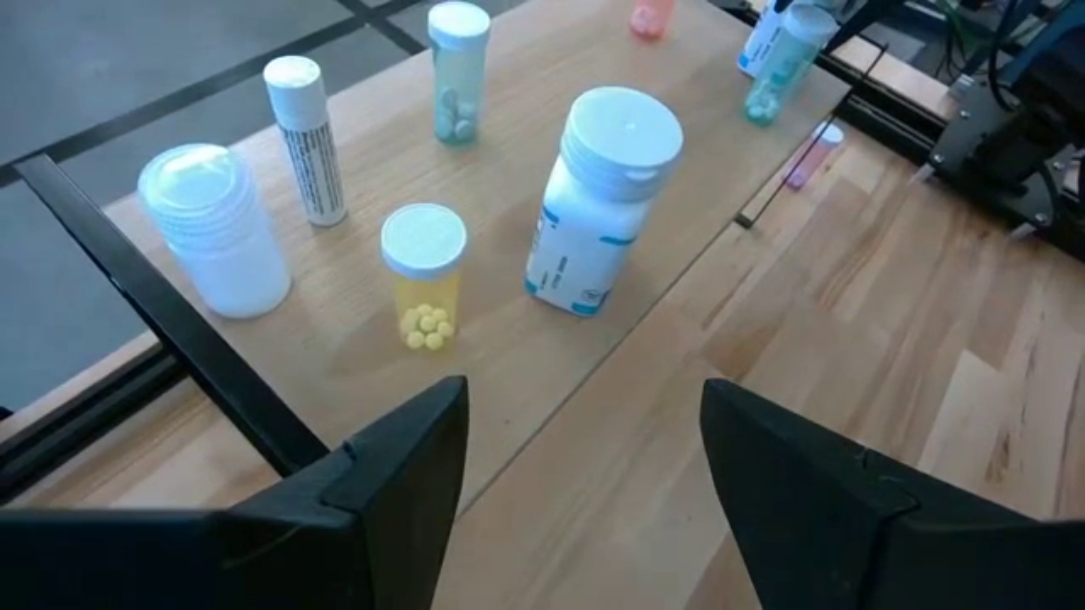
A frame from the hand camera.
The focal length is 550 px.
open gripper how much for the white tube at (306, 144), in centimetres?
about 1.8 centimetres
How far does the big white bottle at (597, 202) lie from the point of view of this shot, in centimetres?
about 18.4 centimetres
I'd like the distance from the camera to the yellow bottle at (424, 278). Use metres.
about 0.171 metres
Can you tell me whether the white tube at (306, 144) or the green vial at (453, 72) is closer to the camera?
the white tube
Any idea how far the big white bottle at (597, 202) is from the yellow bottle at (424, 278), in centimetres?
about 6.2 centimetres
